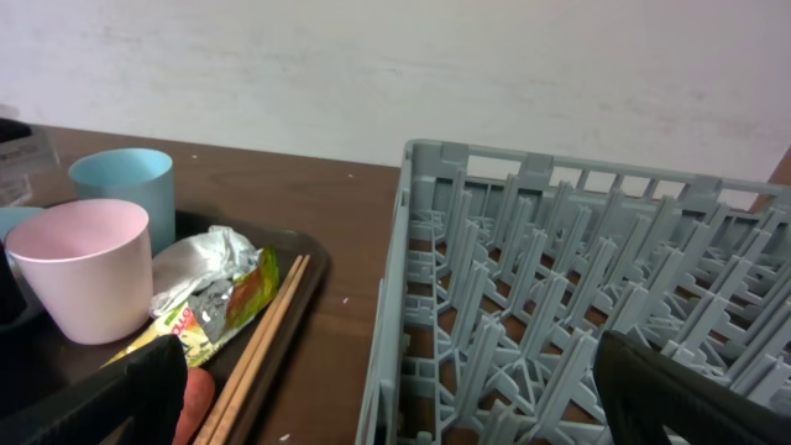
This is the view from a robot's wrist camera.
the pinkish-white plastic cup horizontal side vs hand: left
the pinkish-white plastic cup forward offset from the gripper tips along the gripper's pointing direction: 14 centimetres
